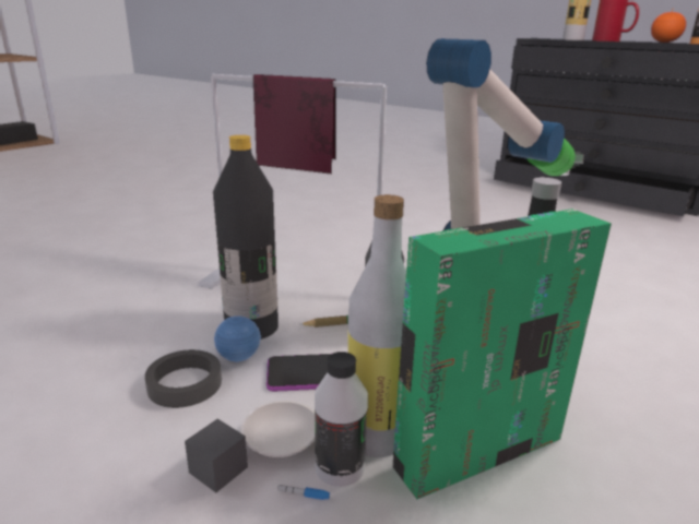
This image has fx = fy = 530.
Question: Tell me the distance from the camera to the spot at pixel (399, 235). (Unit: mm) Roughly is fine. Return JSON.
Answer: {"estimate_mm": 533}

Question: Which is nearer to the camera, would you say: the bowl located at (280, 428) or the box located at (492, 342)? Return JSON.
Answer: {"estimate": "box"}

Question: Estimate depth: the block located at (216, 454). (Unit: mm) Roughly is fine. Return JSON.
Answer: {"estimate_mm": 553}

